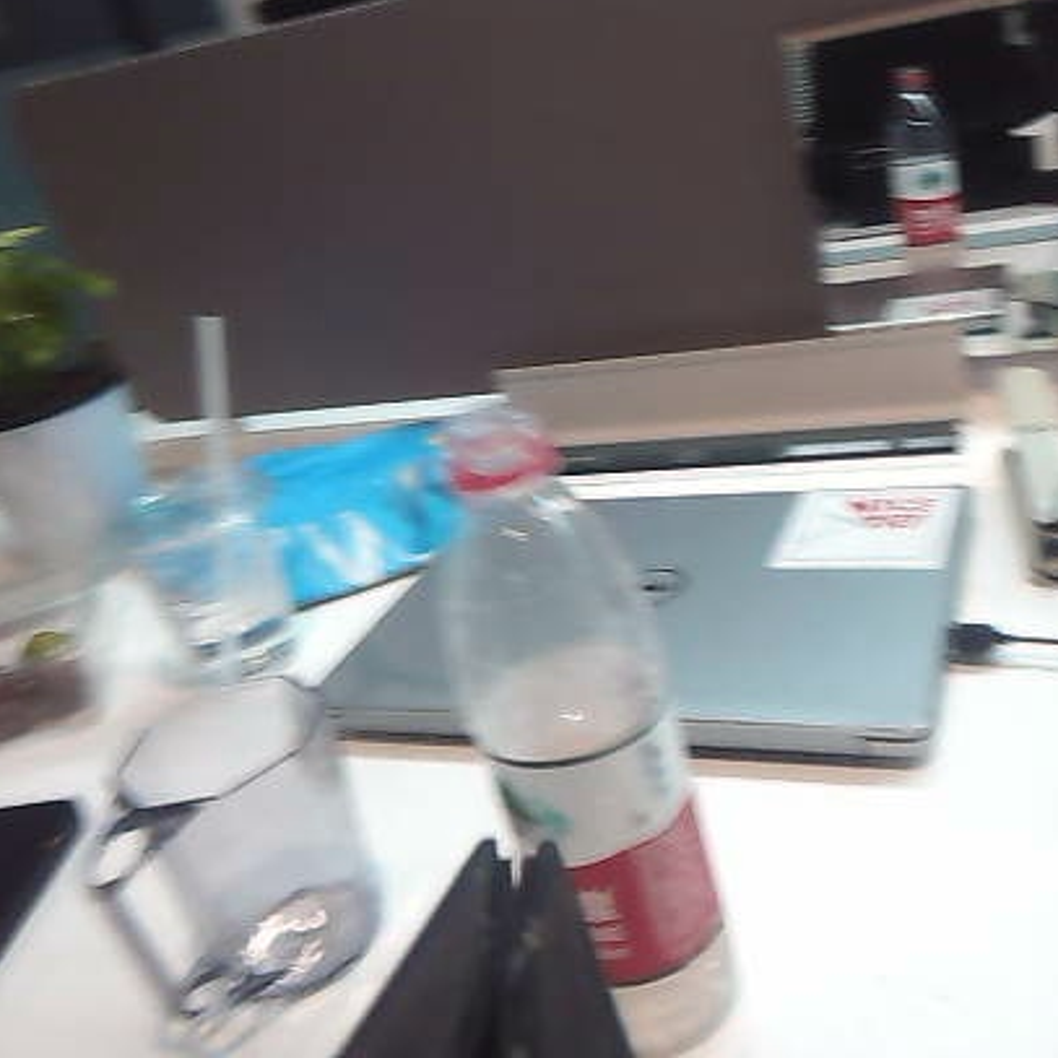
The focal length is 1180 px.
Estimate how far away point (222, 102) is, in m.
0.96
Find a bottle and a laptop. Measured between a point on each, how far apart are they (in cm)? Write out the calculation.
Bottle: at (549, 630), depth ~ 36.2 cm
Laptop: at (804, 604), depth ~ 59.6 cm
Difference across the image ~ 11.6 cm
Depth difference = 59.6 - 36.2 = 23.4 cm
Total distance = sqrt(difference across the image**2 + depth difference**2) = sqrt(11.6**2 + 23.4**2) = 26.1 cm
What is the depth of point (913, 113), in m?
0.79
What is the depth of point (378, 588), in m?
0.77
